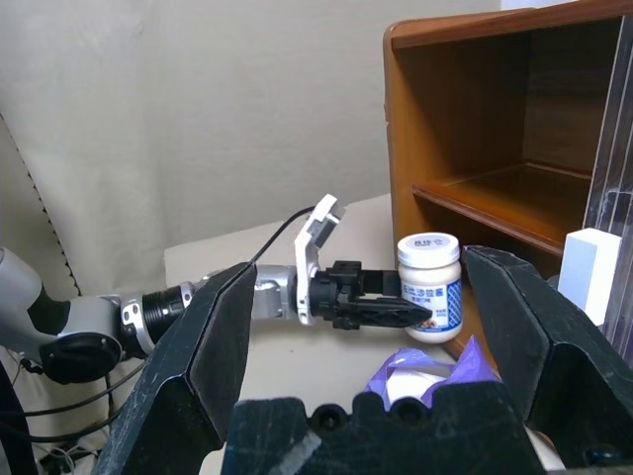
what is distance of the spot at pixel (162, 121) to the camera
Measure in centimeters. 68.0 centimeters.
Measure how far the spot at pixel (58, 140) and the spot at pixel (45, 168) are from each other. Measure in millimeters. 54 millimeters.
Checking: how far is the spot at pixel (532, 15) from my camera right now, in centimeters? 17.5 centimeters.
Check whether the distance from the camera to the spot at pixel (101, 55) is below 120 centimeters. Yes.
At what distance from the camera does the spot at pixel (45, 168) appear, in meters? 0.632 meters.
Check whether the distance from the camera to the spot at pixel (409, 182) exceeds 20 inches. No.
